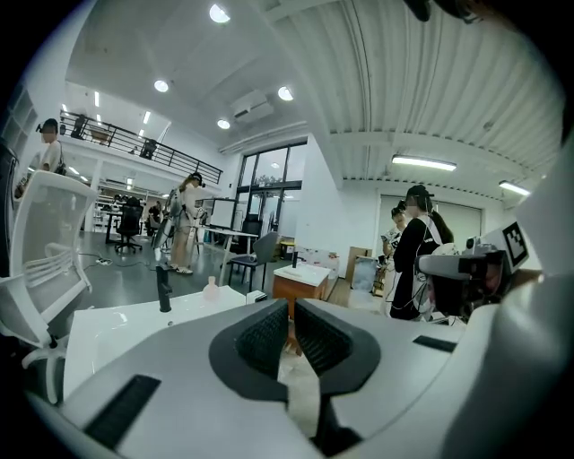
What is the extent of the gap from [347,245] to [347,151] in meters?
2.340

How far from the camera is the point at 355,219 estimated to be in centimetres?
351.6

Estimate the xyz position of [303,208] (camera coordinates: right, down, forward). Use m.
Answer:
(0.450, -0.701, 4.187)

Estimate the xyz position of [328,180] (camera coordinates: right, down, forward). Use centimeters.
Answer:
(120.3, -153.3, 391.5)

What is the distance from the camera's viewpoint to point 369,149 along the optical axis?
2.110m

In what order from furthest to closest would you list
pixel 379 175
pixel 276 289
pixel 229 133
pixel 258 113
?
pixel 229 133
pixel 258 113
pixel 379 175
pixel 276 289

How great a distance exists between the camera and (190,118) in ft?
13.179

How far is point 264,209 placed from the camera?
523.3 centimetres

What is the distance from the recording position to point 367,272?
2814mm

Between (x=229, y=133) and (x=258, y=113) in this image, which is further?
(x=229, y=133)

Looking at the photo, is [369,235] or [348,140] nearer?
[348,140]

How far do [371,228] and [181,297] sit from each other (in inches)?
154.08

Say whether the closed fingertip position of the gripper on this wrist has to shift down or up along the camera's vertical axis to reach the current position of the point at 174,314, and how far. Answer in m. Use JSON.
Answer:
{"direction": "down", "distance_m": 0.256}

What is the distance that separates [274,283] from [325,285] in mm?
602

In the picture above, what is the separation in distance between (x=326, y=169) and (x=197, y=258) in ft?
13.975

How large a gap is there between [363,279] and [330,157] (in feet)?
8.954

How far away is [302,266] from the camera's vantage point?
59.23 inches

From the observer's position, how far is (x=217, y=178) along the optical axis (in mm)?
6287

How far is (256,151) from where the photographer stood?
5.786 m

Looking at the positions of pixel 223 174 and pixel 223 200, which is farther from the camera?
pixel 223 174

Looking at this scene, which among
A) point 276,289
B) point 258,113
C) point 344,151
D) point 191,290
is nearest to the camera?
point 276,289

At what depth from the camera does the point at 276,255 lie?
401.6 centimetres

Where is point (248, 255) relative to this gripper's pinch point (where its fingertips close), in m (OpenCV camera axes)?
(-0.580, 0.304, 1.759)

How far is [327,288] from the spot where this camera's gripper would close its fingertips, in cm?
266.0

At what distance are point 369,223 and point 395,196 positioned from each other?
108.9 cm

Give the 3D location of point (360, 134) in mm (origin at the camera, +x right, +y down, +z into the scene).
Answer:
(1139, -1546, 1773)

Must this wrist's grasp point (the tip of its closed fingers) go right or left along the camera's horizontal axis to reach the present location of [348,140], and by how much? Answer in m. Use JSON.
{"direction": "right", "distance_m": 0.958}
